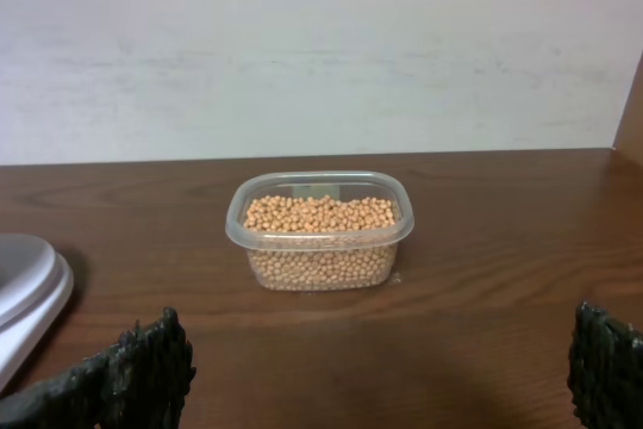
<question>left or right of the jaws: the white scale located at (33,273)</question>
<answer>left</answer>
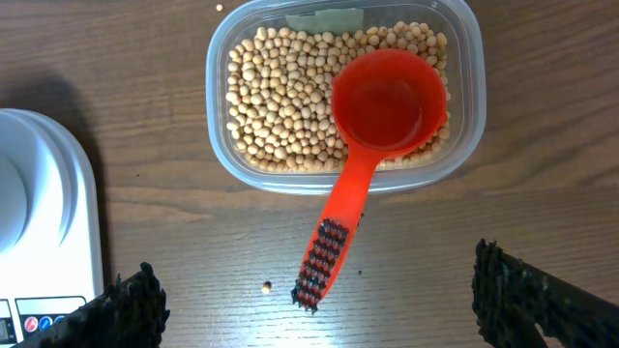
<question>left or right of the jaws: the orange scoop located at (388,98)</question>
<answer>right</answer>
